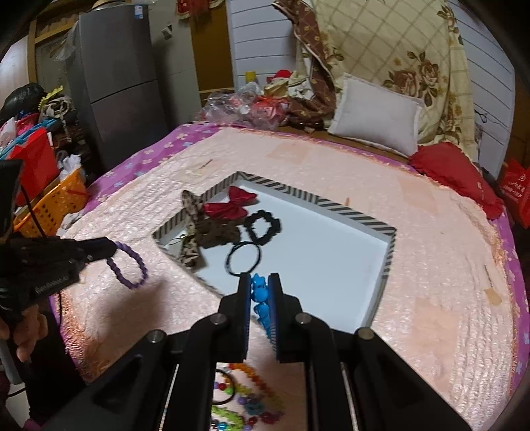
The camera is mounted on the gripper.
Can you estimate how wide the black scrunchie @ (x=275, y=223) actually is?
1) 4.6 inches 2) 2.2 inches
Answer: 2
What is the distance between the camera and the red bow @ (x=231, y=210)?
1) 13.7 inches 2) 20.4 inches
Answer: 1
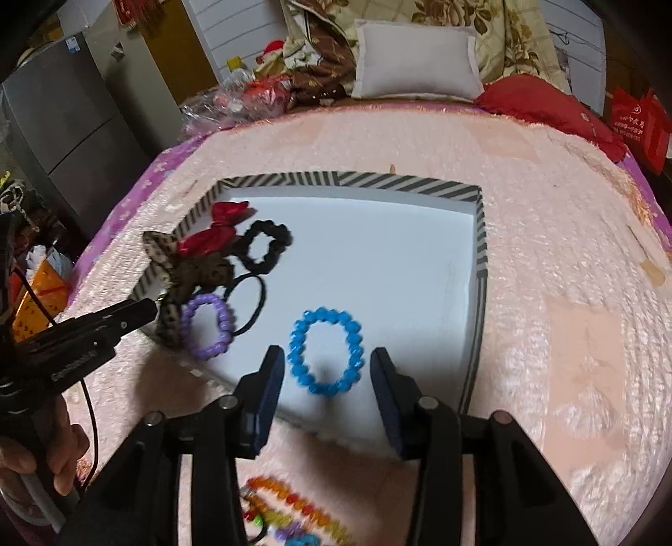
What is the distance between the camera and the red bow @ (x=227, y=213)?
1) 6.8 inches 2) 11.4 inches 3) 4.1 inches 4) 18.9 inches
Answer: 2
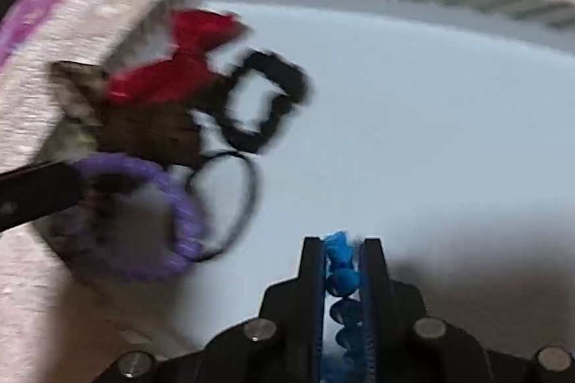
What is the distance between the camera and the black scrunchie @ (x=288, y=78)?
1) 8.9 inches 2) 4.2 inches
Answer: 1
